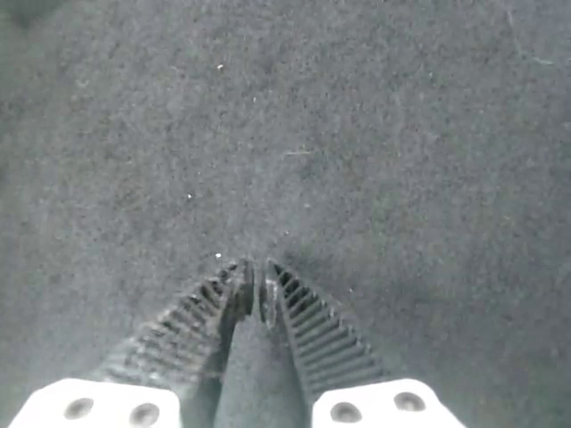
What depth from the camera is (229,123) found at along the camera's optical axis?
0.140 m

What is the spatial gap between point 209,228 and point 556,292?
0.113 meters

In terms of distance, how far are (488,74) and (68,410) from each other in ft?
0.482

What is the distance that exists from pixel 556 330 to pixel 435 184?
58 millimetres

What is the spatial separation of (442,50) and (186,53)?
0.088m

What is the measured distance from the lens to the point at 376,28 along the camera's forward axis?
139 mm

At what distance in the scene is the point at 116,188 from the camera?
0.142m

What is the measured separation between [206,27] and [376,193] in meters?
0.083

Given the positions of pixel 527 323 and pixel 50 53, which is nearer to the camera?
pixel 527 323

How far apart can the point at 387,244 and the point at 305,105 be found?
0.178ft

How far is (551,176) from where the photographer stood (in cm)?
13.0

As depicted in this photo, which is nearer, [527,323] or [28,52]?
[527,323]

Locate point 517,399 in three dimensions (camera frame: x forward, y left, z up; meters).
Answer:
(0.125, -0.073, -0.059)

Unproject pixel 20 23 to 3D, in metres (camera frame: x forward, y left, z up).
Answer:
(0.150, 0.096, 0.069)

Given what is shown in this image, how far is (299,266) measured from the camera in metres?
0.134

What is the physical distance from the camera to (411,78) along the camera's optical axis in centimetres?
13.7

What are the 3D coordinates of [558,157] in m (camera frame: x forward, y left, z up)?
(0.130, -0.089, 0.016)

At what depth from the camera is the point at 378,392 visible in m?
0.075

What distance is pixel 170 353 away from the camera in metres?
0.087

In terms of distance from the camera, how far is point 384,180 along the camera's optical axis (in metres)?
0.134
